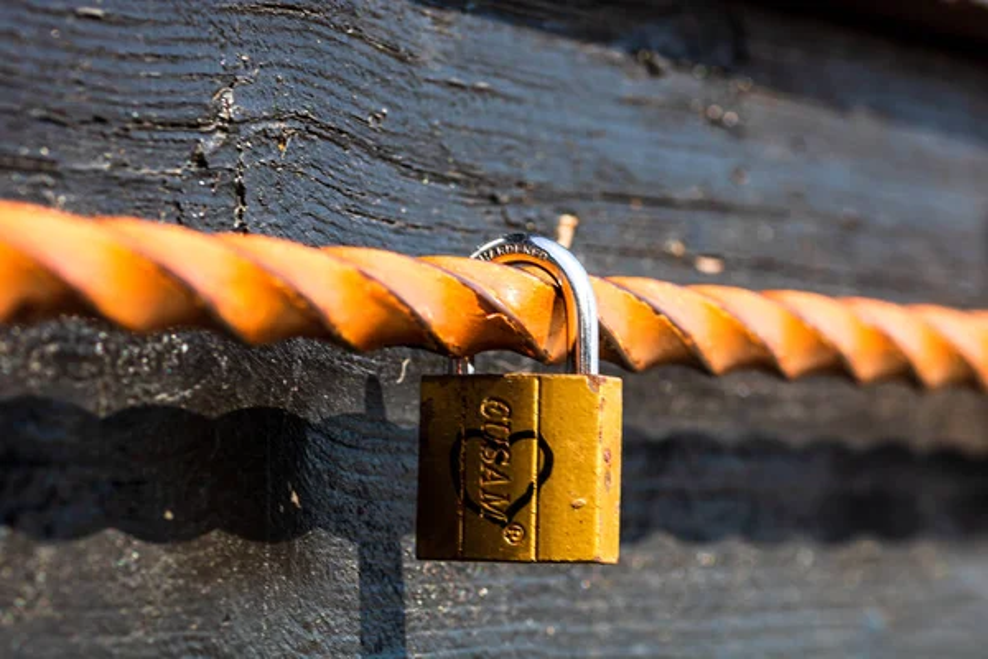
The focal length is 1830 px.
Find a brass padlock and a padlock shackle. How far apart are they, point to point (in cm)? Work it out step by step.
Brass padlock: at (522, 445), depth ≈ 35.4 cm
Padlock shackle: at (567, 285), depth ≈ 36.6 cm
Offset across the image ≈ 3.2 cm
Depth offset = 36.6 - 35.4 = 1.2 cm
Total distance = √(offset across the image² + depth offset²) = √(3.2² + 1.2²) = 3.4 cm
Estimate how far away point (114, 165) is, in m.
0.370
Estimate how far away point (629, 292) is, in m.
0.380
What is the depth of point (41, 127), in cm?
36.3
